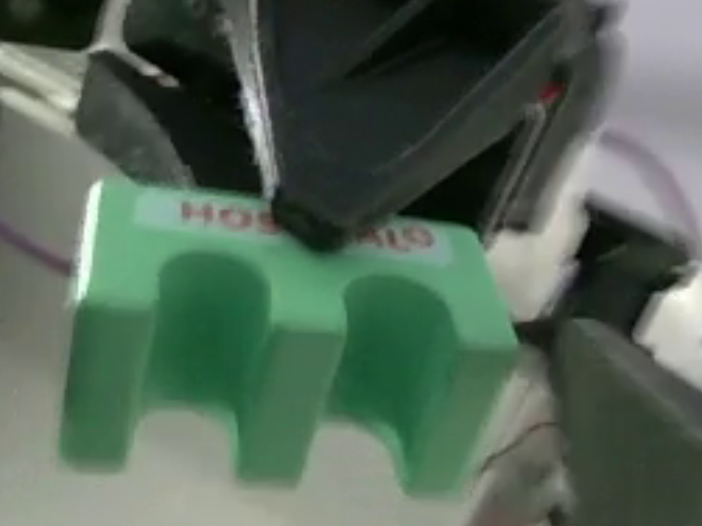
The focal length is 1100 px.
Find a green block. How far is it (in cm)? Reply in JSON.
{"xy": [205, 309], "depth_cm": 14.9}
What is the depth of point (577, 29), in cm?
21.0
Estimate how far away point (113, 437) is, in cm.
14.4
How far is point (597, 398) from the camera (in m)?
0.13
